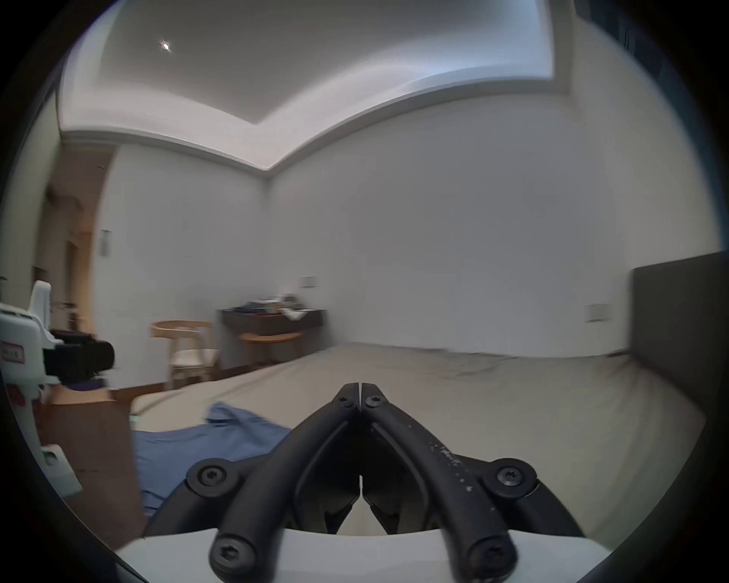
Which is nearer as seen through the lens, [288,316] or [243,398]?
[243,398]

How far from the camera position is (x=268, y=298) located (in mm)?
2372

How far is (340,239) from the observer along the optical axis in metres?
1.75

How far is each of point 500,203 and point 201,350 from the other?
2.08 metres

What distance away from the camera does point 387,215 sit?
1.50 m

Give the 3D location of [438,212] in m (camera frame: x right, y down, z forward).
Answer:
(0.483, -0.518, 1.295)

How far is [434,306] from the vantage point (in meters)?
1.33

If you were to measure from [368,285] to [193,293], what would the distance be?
5.587 ft

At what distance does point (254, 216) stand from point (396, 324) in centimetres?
203.8

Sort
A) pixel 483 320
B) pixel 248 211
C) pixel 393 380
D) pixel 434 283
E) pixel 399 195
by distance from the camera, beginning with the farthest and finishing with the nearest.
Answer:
pixel 248 211
pixel 399 195
pixel 434 283
pixel 483 320
pixel 393 380

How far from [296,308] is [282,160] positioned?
1678 millimetres

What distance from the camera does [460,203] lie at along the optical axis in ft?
3.97

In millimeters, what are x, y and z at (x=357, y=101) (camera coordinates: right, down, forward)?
(-69, -1751, 1479)

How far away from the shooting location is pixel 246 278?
7.088 ft

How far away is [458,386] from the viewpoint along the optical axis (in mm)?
795

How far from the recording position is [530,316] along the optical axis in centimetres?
98.9

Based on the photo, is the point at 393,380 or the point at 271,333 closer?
the point at 393,380

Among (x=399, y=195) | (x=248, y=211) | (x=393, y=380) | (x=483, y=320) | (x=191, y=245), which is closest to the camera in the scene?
(x=393, y=380)

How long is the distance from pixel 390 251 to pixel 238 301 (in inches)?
66.62

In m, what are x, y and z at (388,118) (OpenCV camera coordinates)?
(0.210, -1.496, 1.457)

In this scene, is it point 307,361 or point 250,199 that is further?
point 250,199

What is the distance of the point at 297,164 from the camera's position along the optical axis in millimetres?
2091

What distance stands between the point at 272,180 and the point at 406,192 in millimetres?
1911
